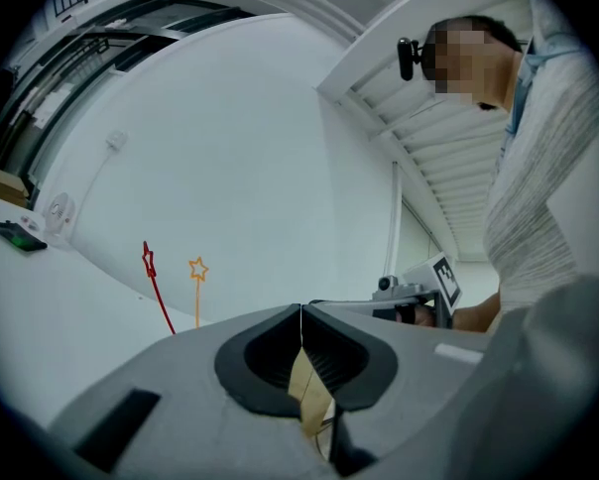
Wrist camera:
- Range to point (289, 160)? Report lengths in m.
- Estimated at 0.768m.
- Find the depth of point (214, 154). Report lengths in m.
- Roughly 0.581m.
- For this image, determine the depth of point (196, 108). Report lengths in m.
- 0.517m.
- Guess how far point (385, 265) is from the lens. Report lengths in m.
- Maybe 1.211m.
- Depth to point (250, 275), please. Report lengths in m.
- About 0.652m.
